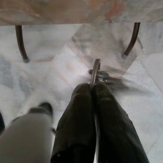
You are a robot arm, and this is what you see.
**Am I right that the spot at [151, 12] is closer to the camera than the spot at [99, 34], or not? Yes or no?**
Yes

**How much distance separates the camera from the spot at [29, 62]?**
24.9 inches

**Estimate depth: the spot at [141, 49].**
28.0 inches

**Work out how far the spot at [137, 92] is from the camera's viewpoint.**
27.2 inches

**Estimate depth: the spot at [58, 79].**
25.3 inches

**What's the depth of the spot at [145, 61] in this frame?**
27.9 inches

